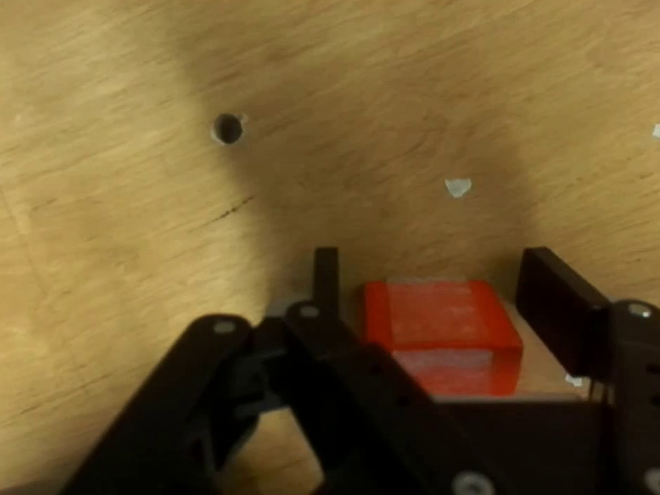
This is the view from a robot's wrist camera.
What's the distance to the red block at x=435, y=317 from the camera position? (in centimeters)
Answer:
15
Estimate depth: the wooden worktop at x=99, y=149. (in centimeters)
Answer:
17
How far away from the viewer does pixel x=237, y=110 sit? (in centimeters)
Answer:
17
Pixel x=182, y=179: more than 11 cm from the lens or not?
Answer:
Yep
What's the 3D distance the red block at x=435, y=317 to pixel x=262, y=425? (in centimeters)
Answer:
7
